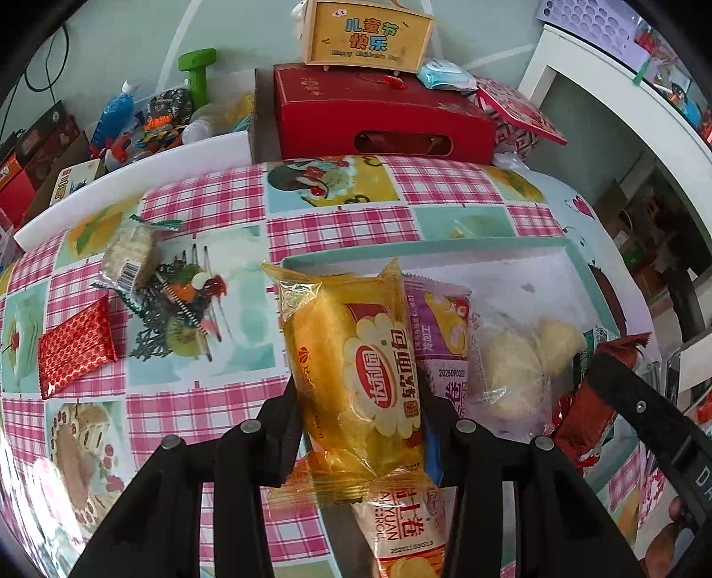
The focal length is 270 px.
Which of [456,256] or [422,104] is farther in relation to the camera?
[422,104]

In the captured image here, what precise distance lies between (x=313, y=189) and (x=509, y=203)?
0.705ft

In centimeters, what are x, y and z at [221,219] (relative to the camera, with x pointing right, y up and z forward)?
(-11.0, 7.1, 19.9)

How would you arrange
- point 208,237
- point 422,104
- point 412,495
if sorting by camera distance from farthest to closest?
point 422,104 → point 208,237 → point 412,495

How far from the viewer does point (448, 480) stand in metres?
0.064

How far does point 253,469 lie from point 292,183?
8.83 inches

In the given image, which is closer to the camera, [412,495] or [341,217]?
[412,495]

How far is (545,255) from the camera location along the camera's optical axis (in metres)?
0.232

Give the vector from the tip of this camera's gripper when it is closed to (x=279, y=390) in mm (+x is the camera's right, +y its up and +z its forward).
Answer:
(-46, -18, 29)

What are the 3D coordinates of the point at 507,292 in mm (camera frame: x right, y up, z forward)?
(130, 11, 207)

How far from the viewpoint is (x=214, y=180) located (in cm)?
21.4

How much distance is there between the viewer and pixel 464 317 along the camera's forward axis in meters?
0.133

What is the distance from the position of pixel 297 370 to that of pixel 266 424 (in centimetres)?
2.4

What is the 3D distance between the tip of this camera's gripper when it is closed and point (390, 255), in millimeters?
93

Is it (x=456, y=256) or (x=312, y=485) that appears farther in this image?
(x=456, y=256)

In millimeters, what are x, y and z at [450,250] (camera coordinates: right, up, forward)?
(73, 43, 198)

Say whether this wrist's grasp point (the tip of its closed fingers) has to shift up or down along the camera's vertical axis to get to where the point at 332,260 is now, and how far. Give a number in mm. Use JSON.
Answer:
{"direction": "up", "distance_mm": 64}

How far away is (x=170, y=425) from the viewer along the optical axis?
136 millimetres

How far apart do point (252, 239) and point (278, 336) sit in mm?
80

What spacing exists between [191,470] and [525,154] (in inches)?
27.17

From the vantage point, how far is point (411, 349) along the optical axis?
9.5cm

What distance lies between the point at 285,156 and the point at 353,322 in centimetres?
28.8

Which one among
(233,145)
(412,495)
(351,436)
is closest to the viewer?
(351,436)

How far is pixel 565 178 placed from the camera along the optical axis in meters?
0.789

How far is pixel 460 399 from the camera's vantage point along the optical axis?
0.386ft

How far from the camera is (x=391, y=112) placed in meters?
0.288

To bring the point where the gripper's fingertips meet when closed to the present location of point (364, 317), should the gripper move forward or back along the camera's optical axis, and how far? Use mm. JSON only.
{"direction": "back", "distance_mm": 41}
